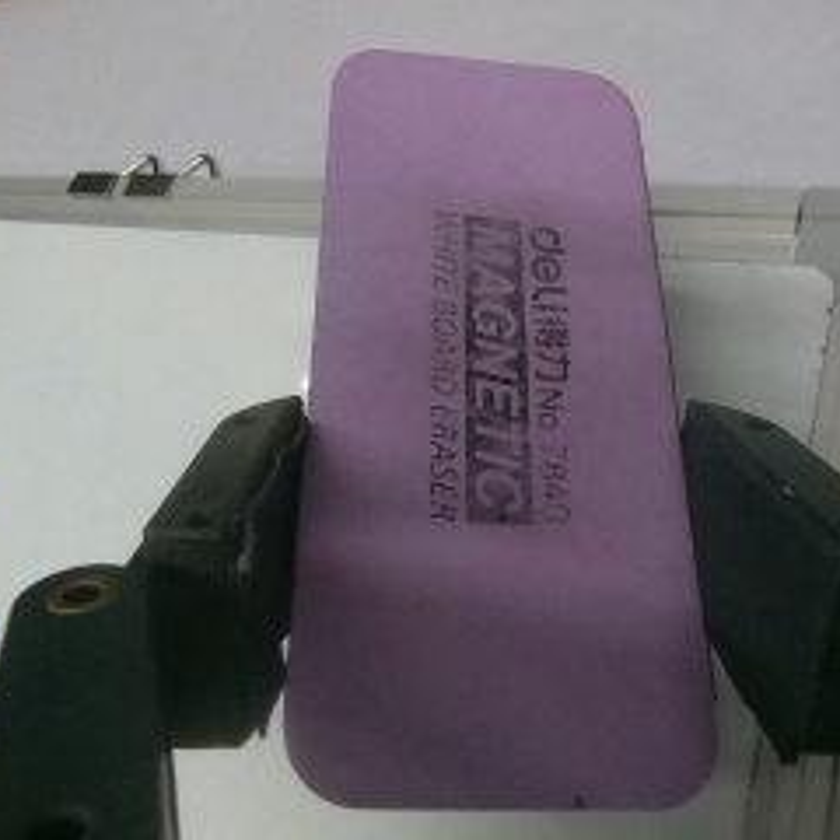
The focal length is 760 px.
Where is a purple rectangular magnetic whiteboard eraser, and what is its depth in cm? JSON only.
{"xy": [502, 659], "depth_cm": 8.4}
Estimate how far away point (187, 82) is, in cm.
26.7
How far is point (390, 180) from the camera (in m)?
0.11
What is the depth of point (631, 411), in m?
0.10
